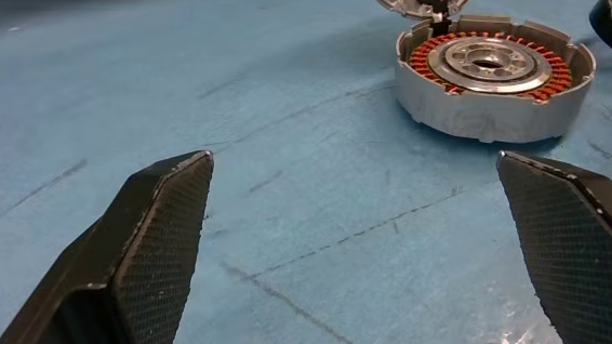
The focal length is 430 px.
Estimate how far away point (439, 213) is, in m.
0.169
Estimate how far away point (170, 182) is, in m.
0.081
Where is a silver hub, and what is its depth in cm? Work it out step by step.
Position in the image: (483, 64)
Opposite edges: (428, 58), (551, 72)
Span in the image = √((551 - 428)² + (72 - 58)²) = 124 px
True span ≈ 5.8 cm
Distance from the camera = focal length · true span / span in the image = 430 · 5.8 / 124 = 20.1 cm
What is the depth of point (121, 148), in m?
0.212
